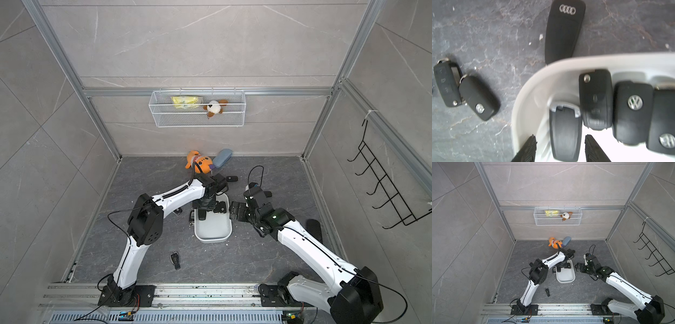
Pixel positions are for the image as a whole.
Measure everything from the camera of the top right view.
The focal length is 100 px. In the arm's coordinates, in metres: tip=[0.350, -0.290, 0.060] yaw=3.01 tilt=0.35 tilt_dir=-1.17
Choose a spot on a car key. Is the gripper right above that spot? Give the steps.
Car key: pixel (564, 133)
Going straight down, the gripper lands at: (564, 126)
Gap right in the image ≈ 0.001 m
Gap up in the image ≈ -0.009 m
Image right, in the arm's axes = (cos(yaw), sin(yaw)) = (cos(3.01), sin(3.01)) = (-0.991, 0.131)
Image up, in the arm's axes = (-sin(yaw), cos(yaw)) = (-0.131, -0.991)
Move = gap right × image right + gap up × image up = 0.001 × (-0.991, 0.131) + (-0.009) × (-0.131, -0.991) = (0.000, 0.009) m
New position = tip + move = (0.350, -0.290) + (0.000, 0.009) = (0.350, -0.281) m
Length of the move = √(0.000² + 0.009²) = 0.009 m
Lined up (within 0.02 m)? 0.009 < 0.02, so yes
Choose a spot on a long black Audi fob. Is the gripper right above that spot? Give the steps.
Long black Audi fob: pixel (564, 34)
Going straight down, the gripper lands at: (564, 126)
Gap right in the image ≈ 0.000 m
Gap up in the image ≈ 0.093 m
Image right, in the arm's axes = (cos(yaw), sin(yaw)) = (cos(3.01), sin(3.01)) = (-0.991, 0.131)
Image up, in the arm's axes = (-sin(yaw), cos(yaw)) = (-0.131, -0.991)
Move = gap right × image right + gap up × image up = 0.000 × (-0.991, 0.131) + 0.093 × (-0.131, -0.991) = (-0.012, -0.092) m
New position = tip + move = (0.350, -0.290) + (-0.012, -0.092) = (0.338, -0.382) m
Length of the move = √((-0.012)² + (-0.092)²) = 0.093 m
Lined up (within 0.02 m)? 0.093 ≥ 0.02, so no
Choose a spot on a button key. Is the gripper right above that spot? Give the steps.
Button key: pixel (595, 99)
Going straight down, the gripper lands at: (564, 126)
Gap right in the image ≈ 0.032 m
Gap up in the image ≈ 0.032 m
Image right, in the arm's axes = (cos(yaw), sin(yaw)) = (cos(3.01), sin(3.01)) = (-0.991, 0.131)
Image up, in the arm's axes = (-sin(yaw), cos(yaw)) = (-0.131, -0.991)
Move = gap right × image right + gap up × image up = 0.032 × (-0.991, 0.131) + 0.032 × (-0.131, -0.991) = (-0.036, -0.028) m
New position = tip + move = (0.350, -0.290) + (-0.036, -0.028) = (0.314, -0.318) m
Length of the move = √((-0.036)² + (-0.028)²) = 0.046 m
Lined up (within 0.02 m)? 0.046 ≥ 0.02, so no
